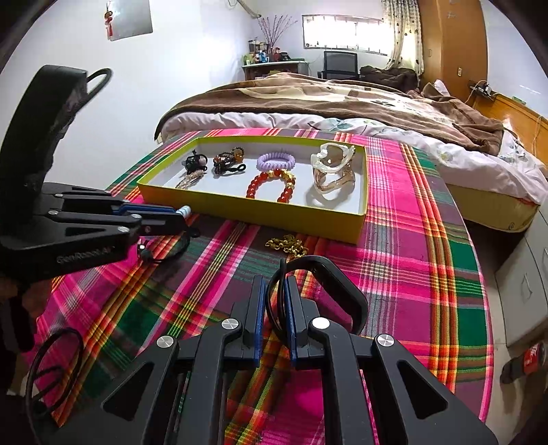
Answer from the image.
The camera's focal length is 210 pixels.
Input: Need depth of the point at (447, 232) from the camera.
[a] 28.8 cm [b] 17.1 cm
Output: b
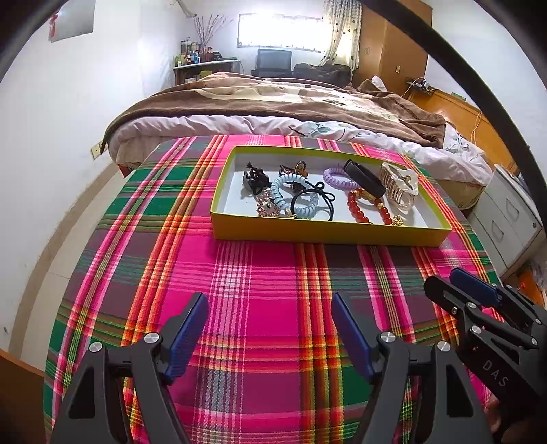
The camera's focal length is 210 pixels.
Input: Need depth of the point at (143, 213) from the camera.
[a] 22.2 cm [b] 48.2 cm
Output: a
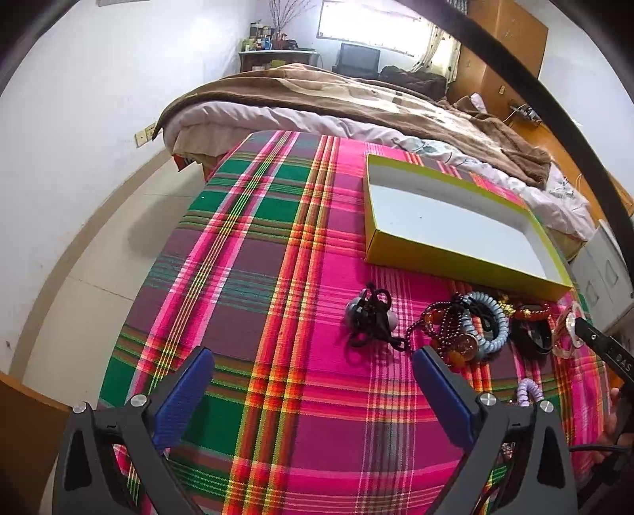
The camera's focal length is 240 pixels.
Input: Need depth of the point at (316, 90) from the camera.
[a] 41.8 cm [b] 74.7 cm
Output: b
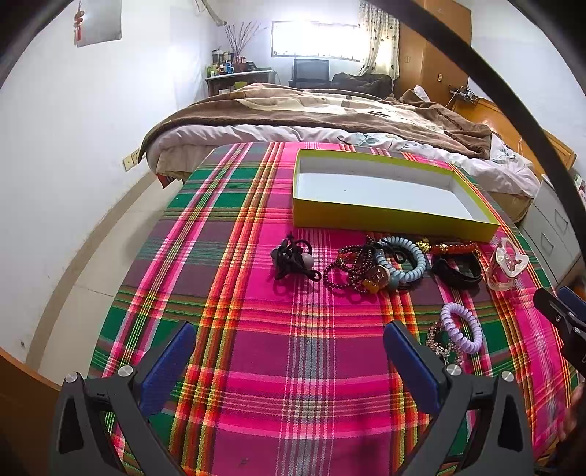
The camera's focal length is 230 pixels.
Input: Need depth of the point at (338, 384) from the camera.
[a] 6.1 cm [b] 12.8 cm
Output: b
